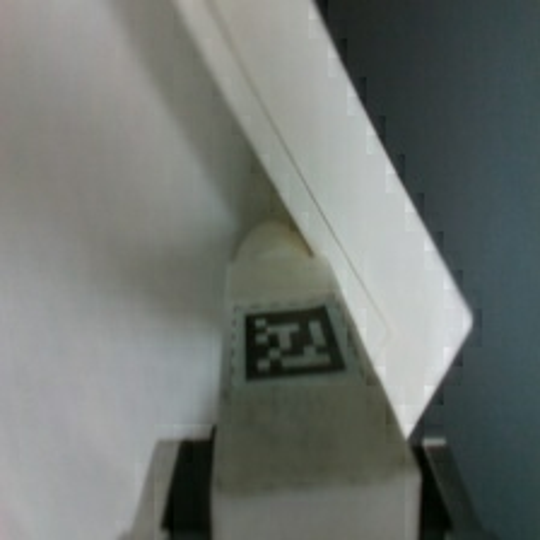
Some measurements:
Q1. Which sits in front relative to the camera, pixel 169,304 or pixel 360,114? Tell me briefly.
A1. Checking pixel 169,304 against pixel 360,114, the one with less depth is pixel 360,114.

Q2. Pixel 290,194 is how far from the camera (cm)? Tell me briefly.
A2. Pixel 290,194 is at a depth of 11.5 centimeters.

Q3. Kindly provide the distance between pixel 288,49 and pixel 169,304. (Unit: cm) Tell me briefly.
A3. Measured point to point, pixel 288,49 and pixel 169,304 are 7.1 centimeters apart.

